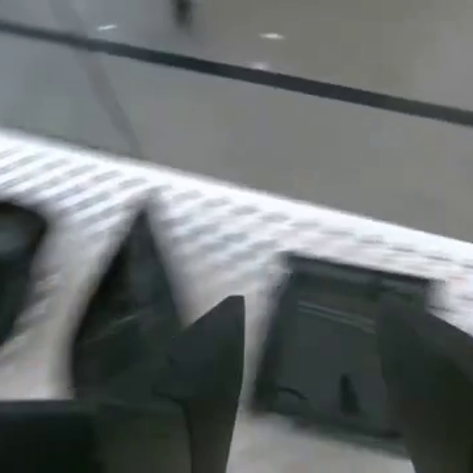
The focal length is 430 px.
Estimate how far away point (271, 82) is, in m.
1.59
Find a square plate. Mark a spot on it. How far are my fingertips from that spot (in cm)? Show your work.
Where the fingertips would meet: at (315, 312), depth ≈ 10.9 cm
Square plate: at (342, 348), depth ≈ 16.9 cm
Forward = object depth - fingertip depth = 16.9 - 10.9 = 6.0 cm
Right of the fingertips ≈ 1.6 cm
Down from the fingertips ≈ 2.4 cm
Straight-line distance = sqrt(forward^2 + right^2 + down^2) = sqrt(6.0^2 + 1.6^2 + 2.4^2) = 6.7 cm
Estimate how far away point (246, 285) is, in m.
0.20
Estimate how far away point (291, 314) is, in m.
0.17
